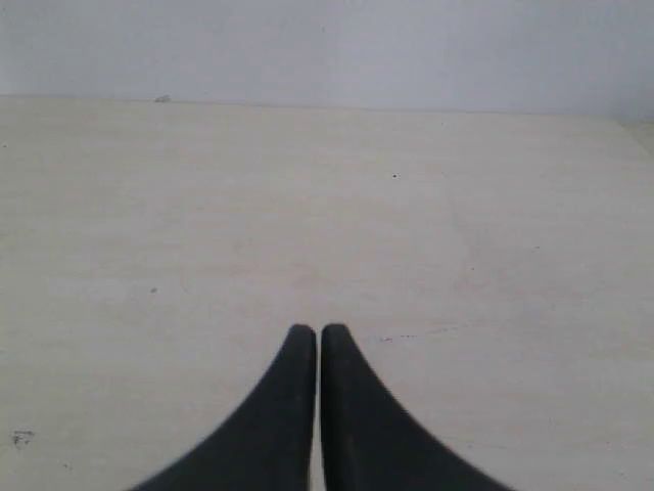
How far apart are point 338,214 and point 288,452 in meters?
0.380

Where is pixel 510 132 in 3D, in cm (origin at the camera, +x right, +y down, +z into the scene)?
(21.8, -10.9, 59.7)

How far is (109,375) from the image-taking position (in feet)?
0.979

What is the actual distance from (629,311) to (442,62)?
351 millimetres

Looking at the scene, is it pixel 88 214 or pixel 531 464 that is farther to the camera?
pixel 88 214

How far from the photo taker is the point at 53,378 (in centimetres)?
29.6

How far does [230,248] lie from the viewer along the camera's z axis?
15.81 inches

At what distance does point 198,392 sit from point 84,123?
16.30 inches

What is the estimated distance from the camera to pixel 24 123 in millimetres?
578

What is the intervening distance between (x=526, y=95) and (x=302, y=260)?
0.394 metres

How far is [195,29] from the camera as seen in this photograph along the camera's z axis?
22.25 inches

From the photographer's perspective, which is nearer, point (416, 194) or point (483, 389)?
point (483, 389)

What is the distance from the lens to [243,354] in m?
0.314

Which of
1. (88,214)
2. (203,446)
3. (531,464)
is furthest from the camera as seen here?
(88,214)

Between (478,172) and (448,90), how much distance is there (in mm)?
147

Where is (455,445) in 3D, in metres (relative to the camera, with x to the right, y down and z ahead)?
(0.069, 0.117, 0.269)

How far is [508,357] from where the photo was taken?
31.9cm

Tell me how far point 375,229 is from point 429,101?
0.872 ft

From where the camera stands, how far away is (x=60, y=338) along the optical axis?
321mm

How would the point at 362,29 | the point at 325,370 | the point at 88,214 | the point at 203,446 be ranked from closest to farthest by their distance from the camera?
the point at 203,446, the point at 325,370, the point at 88,214, the point at 362,29

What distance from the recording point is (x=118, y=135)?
0.560 m

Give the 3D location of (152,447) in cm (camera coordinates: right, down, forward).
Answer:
(-8.9, 11.5, 26.3)

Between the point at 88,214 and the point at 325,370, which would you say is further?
the point at 88,214
